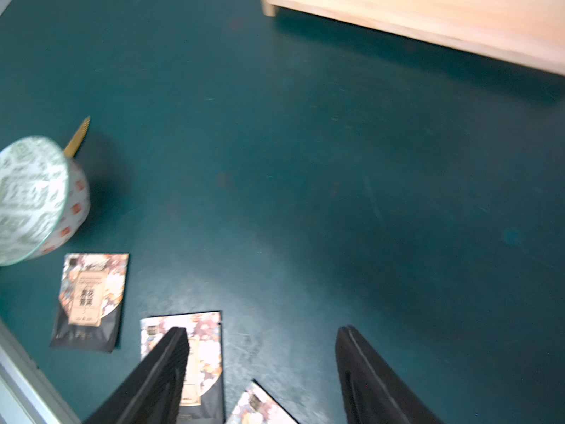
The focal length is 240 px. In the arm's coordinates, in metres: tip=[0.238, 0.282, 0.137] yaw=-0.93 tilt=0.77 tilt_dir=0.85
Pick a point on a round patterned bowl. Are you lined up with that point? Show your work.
Round patterned bowl: pixel (30, 204)
Going straight down, the gripper lands at: (284, 309)
Offset right in the picture: about -0.276 m
Offset up in the picture: about 0.095 m
Picture right, in the arm's axes = (cos(yaw), sin(yaw)) = (cos(-0.93), sin(-0.93)) = (0.598, -0.802)
Picture up, in the arm's axes = (-sin(yaw), cos(yaw)) = (0.802, 0.598)
Move = offset right * picture right + offset up * picture up = -0.276 * (0.598, -0.802) + 0.095 * (0.802, 0.598) = (-0.089, 0.278) m
Goal = tip + move = (0.238, 0.282) + (-0.089, 0.278) = (0.149, 0.560) m
Distance to move = sqrt((-0.089)^2 + 0.278^2) = 0.292 m
Lined up (within 0.02 m)? 0.292 >= 0.02, so no
